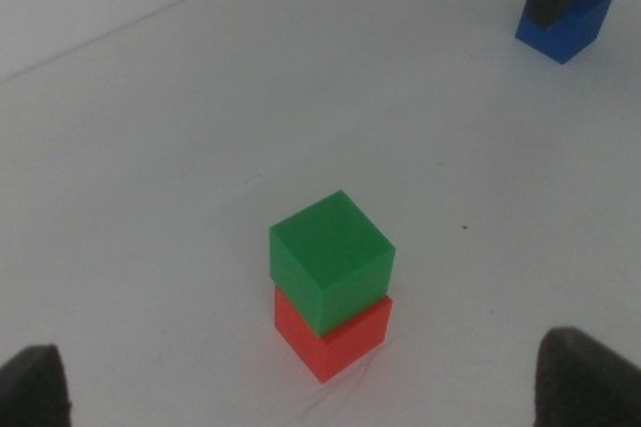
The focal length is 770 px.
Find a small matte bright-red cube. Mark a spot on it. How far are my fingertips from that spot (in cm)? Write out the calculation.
Where the fingertips would meet: at (315, 386), depth ≈ 11.9 cm
Small matte bright-red cube: at (329, 351), depth ≈ 44.7 cm
Ahead = object depth - fingertip depth = 44.7 - 11.9 = 32.8 cm
Right of the fingertips ≈ 1.9 cm
Down from the fingertips ≈ 5.9 cm
Distance = √(ahead² + right² + down²) = √(32.8² + 1.9² + 5.9²) = 33.4 cm
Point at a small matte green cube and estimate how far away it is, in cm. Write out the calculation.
Position in the image: (329, 249)
Edges: (286, 293), (373, 226)
Apparent size = √((373 - 286)² + (293 - 226)²) = 110 px
Physical size ≈ 6.3 cm
Distance = focal length · physical size / apparent size = 770 · 6.3 / 110 = 44.1 cm
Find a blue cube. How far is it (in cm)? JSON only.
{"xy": [560, 39], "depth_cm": 63.8}
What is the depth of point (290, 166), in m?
0.594
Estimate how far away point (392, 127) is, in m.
0.614
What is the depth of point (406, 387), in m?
0.476
